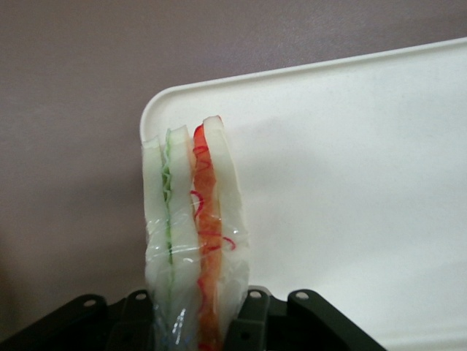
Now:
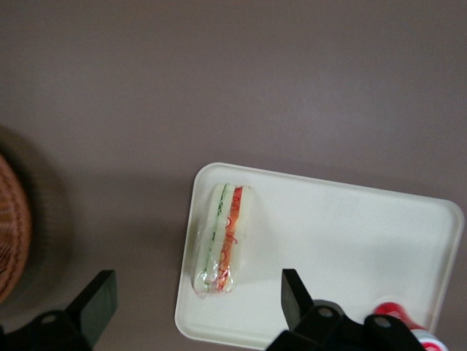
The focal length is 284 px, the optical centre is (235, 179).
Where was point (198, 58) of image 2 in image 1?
out of view
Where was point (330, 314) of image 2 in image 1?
on the gripper
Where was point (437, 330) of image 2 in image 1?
out of view
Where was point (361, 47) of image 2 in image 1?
out of view
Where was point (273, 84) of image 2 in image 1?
out of view
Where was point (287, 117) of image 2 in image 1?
out of view
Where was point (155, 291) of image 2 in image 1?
hidden
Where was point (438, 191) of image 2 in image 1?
out of view
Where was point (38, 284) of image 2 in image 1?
out of view
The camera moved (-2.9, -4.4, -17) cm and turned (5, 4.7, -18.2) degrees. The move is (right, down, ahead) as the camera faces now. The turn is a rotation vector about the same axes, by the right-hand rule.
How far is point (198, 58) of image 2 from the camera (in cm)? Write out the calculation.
In image 1: out of view, so can't triangulate
Estimated depth ≈ 38.1 cm
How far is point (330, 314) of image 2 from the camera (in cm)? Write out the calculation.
In image 1: it moves with the camera, so can't triangulate
Estimated depth ≈ 10.3 cm
